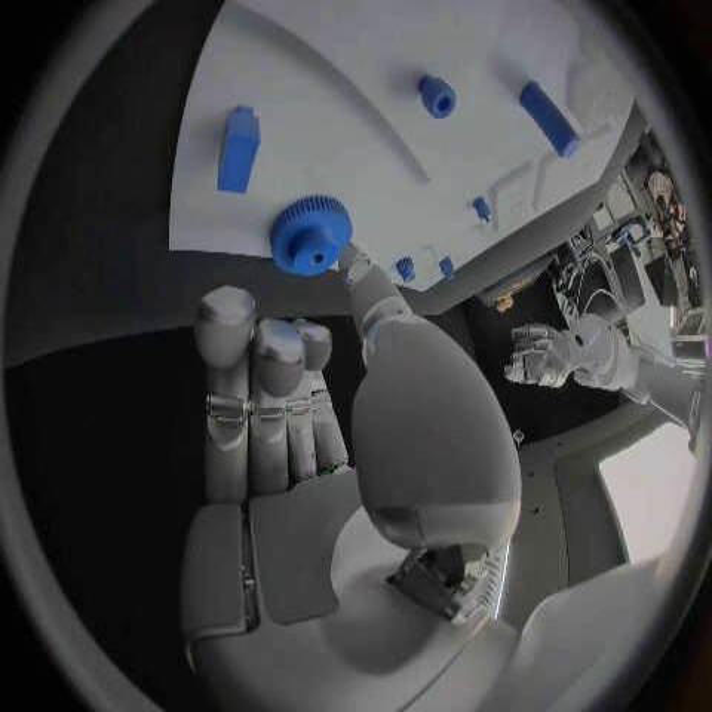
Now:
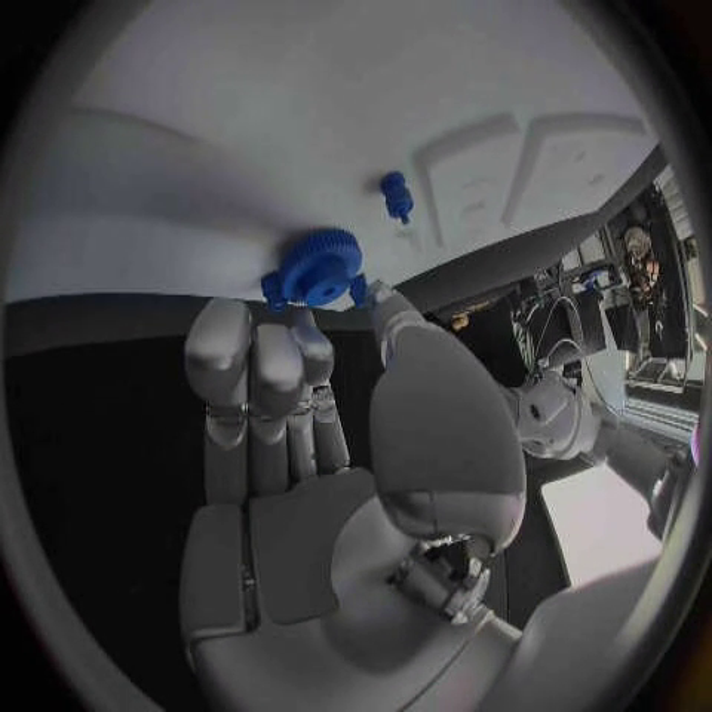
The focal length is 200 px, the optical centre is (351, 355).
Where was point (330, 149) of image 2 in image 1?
[459, 191]
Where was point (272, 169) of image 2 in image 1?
[436, 200]
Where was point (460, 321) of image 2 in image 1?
[505, 302]
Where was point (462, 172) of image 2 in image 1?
[510, 192]
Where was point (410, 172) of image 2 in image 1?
[486, 196]
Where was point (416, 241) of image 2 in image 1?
[483, 230]
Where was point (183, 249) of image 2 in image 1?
[374, 238]
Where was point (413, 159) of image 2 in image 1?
[488, 190]
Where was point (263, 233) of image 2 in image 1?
[415, 231]
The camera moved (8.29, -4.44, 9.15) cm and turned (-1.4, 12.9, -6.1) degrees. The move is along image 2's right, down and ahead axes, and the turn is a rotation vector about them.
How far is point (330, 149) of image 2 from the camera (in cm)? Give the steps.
In image 1: (459, 191)
Lens distortion: too large to triangulate
Estimated depth ≈ 6.3 cm
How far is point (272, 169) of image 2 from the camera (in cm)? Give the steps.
In image 1: (436, 200)
Lens distortion: too large to triangulate
Estimated depth ≈ 6.4 cm
